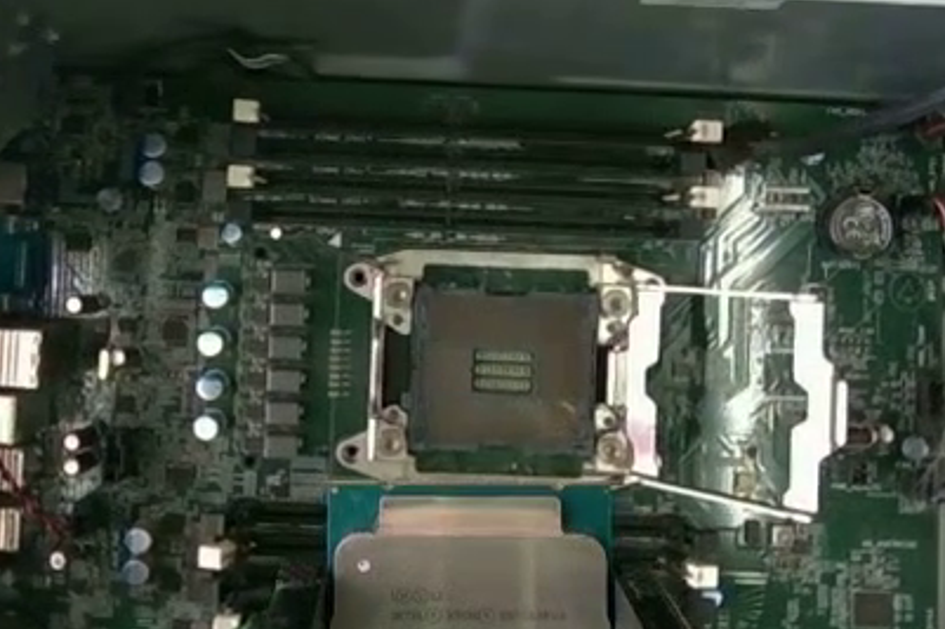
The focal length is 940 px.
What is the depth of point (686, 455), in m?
0.30
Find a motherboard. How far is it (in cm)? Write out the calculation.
Pixel: (324, 290)
Opposite edges: (32, 383), (939, 374)
Apparent size = sqrt((939 - 32)^2 + (383 - 374)^2) = 907 px
Actual size: about 28.4 cm
Depth = focal length * actual size / apparent size = 940 * 28.4 / 907 = 29.4 cm
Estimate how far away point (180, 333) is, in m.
0.30
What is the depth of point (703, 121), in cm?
28.8
